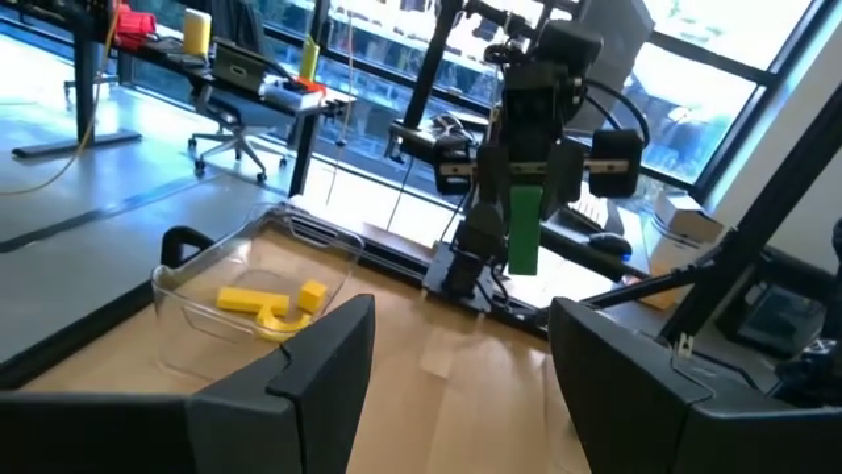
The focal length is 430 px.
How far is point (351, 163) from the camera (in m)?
3.573
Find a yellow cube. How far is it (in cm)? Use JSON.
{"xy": [313, 290], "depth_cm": 61.4}
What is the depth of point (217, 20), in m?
2.772
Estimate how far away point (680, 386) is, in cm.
6.2
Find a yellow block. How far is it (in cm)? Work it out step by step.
Pixel: (238, 300)
Edges: (217, 297), (288, 307)
Size in the image = √((288 - 217)² + (307 - 297)²) = 72 px
Physical size ≈ 9.5 cm
Depth = focal length × physical size / size in the image = 430 × 9.5 / 72 = 56.7 cm
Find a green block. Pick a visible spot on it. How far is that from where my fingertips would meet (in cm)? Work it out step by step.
Where the fingertips would meet: at (464, 315), depth ≈ 11.0 cm
Green block: at (524, 225), depth ≈ 37.3 cm
Ahead = object depth - fingertip depth = 37.3 - 11.0 = 26.3 cm
Right of the fingertips ≈ 7.7 cm
Down from the fingertips ≈ -3.2 cm
Straight-line distance = √(ahead² + right² + down²) = √(26.3² + 7.7² + (-3.2)²) = 27.6 cm
